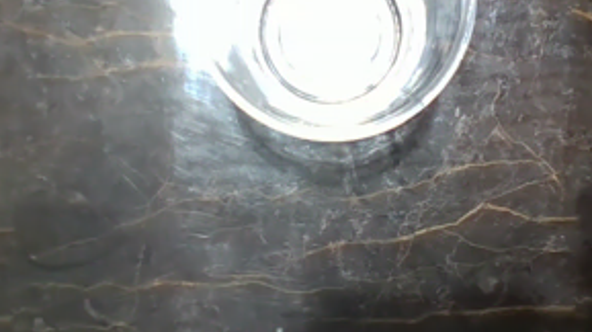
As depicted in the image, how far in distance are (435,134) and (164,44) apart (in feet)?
0.426

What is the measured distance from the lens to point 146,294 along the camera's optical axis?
428 millimetres

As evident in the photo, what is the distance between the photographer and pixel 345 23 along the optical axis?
41.9cm

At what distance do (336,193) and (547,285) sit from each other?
105 mm

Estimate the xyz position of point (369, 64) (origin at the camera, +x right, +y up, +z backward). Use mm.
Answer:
(34, 46, -419)

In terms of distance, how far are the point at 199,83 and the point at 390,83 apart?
0.087 meters

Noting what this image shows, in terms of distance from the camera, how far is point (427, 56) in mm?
417

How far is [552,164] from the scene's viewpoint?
1.380 feet

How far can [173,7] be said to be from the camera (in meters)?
0.421

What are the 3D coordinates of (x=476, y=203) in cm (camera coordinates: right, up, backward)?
(8.2, -1.7, -42.2)

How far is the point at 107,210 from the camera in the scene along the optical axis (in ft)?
1.399

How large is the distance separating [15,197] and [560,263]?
25.1 centimetres

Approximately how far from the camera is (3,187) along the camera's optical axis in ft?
1.402

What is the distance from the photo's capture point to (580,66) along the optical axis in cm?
41.8

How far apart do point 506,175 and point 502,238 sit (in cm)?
2.9

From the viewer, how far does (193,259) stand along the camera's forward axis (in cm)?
42.7

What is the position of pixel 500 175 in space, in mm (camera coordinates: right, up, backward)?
(93, -4, -421)

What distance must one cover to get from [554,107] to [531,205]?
0.151ft
